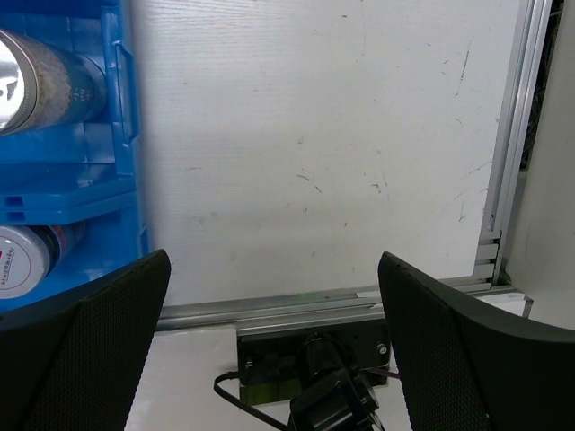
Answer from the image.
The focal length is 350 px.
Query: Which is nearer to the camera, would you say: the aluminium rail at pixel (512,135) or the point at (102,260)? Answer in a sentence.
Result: Of the aluminium rail at pixel (512,135) and the point at (102,260), the shallower in depth is the point at (102,260).
